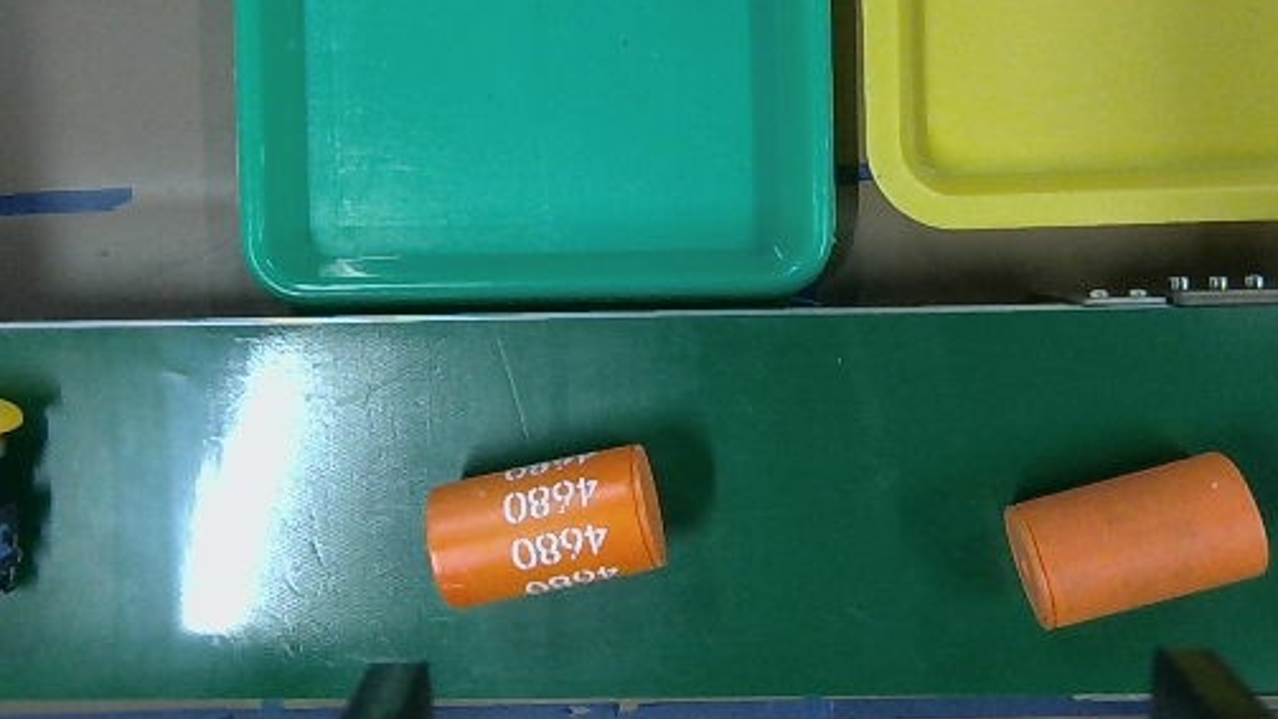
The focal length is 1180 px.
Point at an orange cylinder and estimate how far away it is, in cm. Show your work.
Position in the image: (1175, 529)
Opposite edges: (1019, 571), (1257, 507)
Apparent size = sqrt((1257 - 1019)^2 + (571 - 507)^2) = 246 px
Physical size: about 8.9 cm
Depth = focal length * physical size / apparent size = 1180 * 8.9 / 246 = 42.7 cm
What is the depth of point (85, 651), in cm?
46.5
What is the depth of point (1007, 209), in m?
0.487
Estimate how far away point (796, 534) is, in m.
0.457
